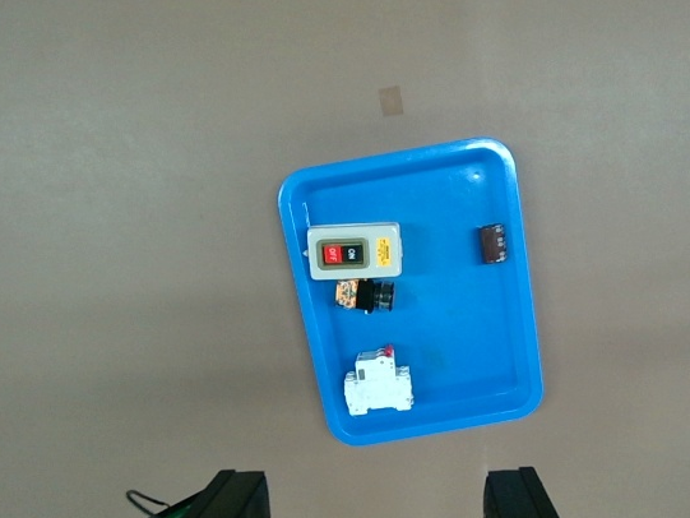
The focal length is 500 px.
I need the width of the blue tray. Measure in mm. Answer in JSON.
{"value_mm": 262}
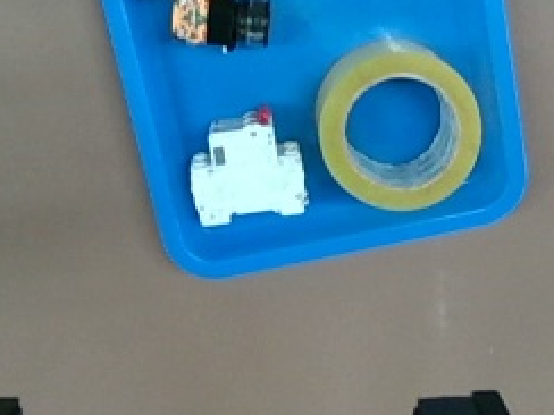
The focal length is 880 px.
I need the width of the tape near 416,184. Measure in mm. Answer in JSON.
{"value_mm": 119}
